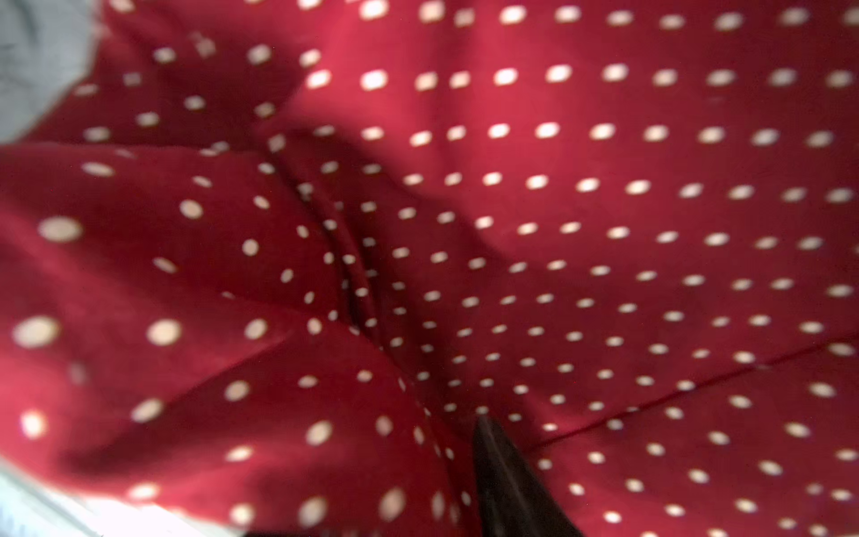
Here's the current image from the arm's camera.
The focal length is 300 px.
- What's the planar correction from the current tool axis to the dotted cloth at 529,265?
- 3.9 cm right, then 4.0 cm up
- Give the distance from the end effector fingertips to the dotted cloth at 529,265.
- around 6.5 cm
